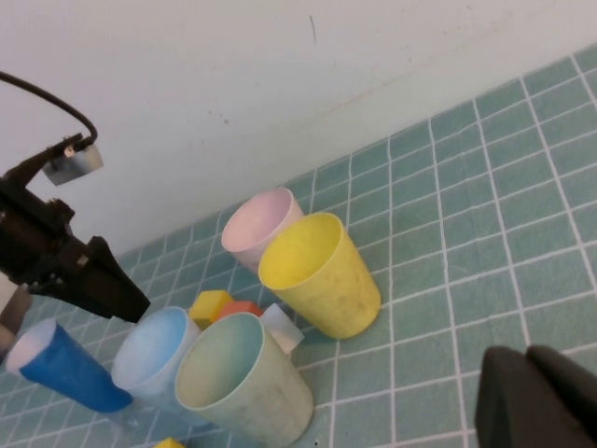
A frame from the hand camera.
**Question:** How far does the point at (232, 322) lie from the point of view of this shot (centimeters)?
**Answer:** 43.2

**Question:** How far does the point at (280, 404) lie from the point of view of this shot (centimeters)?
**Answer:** 41.9

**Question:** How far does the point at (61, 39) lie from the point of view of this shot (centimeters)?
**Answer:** 63.3

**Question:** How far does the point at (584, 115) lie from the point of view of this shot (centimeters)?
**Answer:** 51.6

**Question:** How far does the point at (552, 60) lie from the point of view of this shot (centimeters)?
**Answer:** 59.8

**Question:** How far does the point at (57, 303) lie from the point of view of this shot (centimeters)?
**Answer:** 85.9

